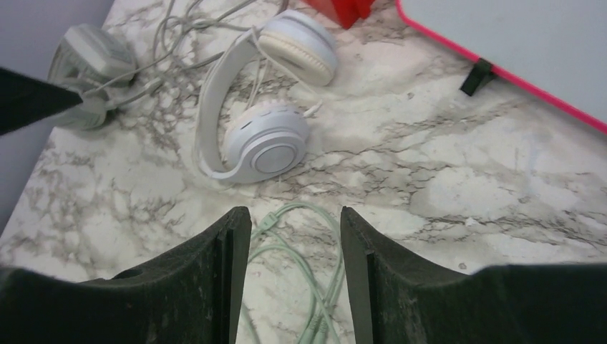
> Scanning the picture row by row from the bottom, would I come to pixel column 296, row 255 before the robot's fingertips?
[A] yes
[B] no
A
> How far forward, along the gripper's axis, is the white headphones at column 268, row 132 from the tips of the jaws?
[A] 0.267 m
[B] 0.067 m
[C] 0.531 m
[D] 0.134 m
D
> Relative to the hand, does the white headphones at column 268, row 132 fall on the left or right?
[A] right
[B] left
B
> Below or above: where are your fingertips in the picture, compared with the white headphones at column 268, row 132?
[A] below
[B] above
A
